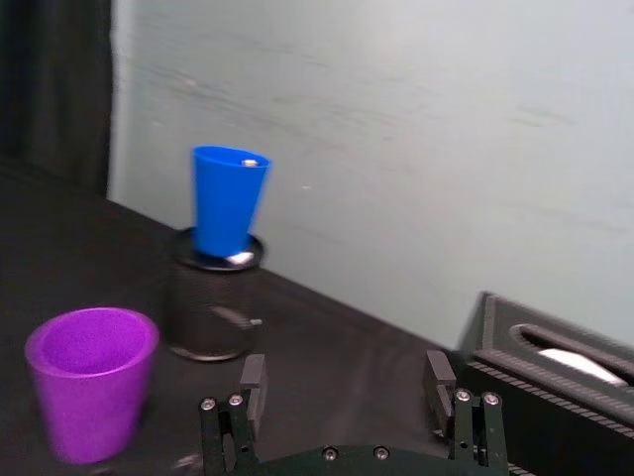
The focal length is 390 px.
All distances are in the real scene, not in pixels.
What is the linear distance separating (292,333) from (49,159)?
0.78 meters

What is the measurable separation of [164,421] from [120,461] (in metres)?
0.04

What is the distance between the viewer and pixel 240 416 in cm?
13.4

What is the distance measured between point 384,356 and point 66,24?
2.914 ft

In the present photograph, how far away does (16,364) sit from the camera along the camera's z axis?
0.30m

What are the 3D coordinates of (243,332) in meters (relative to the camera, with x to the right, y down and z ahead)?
(-0.067, 0.086, 0.356)

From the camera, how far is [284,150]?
0.81 metres

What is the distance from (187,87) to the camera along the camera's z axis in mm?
859

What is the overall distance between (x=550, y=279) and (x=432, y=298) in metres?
0.21

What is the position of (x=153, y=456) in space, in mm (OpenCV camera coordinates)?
(-107, 144, 254)

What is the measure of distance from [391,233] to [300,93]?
32.5cm

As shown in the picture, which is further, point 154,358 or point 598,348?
point 598,348

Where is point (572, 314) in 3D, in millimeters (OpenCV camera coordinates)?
(445, 133, 673)

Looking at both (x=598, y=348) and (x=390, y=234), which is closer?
(x=598, y=348)

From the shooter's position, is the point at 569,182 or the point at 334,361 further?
the point at 569,182

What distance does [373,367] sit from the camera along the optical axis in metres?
0.39

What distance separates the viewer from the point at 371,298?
81.7 cm

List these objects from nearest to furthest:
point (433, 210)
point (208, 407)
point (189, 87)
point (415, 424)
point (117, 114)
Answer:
point (208, 407) < point (415, 424) < point (433, 210) < point (189, 87) < point (117, 114)

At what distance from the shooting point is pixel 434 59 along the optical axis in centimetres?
65.3

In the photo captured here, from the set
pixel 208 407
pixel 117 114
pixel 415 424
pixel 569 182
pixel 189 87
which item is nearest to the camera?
pixel 208 407

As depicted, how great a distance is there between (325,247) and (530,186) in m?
0.40

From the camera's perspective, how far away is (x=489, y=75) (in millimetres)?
628

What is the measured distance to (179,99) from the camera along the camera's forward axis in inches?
34.45
